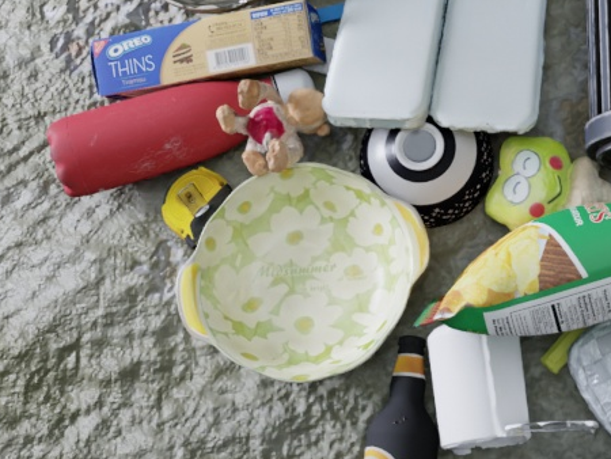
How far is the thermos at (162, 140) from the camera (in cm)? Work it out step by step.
Opposite edges: (50, 157), (312, 85)
Real span across the view ≈ 24.5 cm
Apparent span = √((312 - 50)² + (157 - 85)²) = 272 px
Focal length ≈ 1250 px
Distance from the camera = focal length · real span / apparent span = 1250 · 24.5 / 272 = 112.6 cm
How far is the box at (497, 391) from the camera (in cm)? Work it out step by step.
Opposite edges: (436, 423), (597, 423)
Real span across the view ≈ 12.8 cm
Apparent span = 597 - 436 = 161 px
Distance from the camera = focal length · real span / apparent span = 1250 · 12.8 / 161 = 99.4 cm
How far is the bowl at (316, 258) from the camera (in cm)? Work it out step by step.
Opposite edges: (360, 175), (243, 367)
Real span across the view ≈ 19.4 cm
Apparent span = √((360 - 243)² + (367 - 175)²) = 225 px
Distance from the camera = focal length · real span / apparent span = 1250 · 19.4 / 225 = 107.8 cm
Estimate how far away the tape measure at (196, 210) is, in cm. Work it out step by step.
Opposite edges: (216, 172), (175, 233)
Real span across the view ≈ 6.6 cm
Apparent span = √((216 - 175)² + (233 - 172)²) = 73 px
Distance from the camera = focal length · real span / apparent span = 1250 · 6.6 / 73 = 113.0 cm
